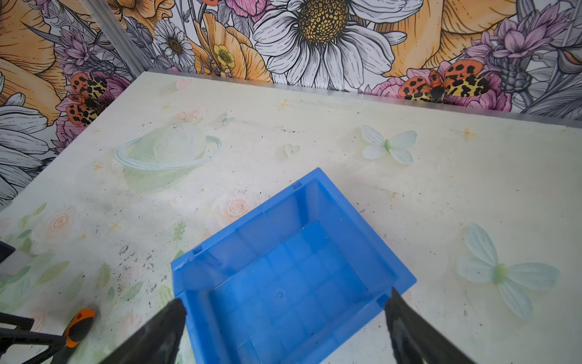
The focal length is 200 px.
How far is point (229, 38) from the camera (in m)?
0.516
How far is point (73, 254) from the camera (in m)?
0.386
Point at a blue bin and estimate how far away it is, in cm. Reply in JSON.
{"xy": [283, 277], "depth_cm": 31.0}
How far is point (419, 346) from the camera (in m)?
0.068
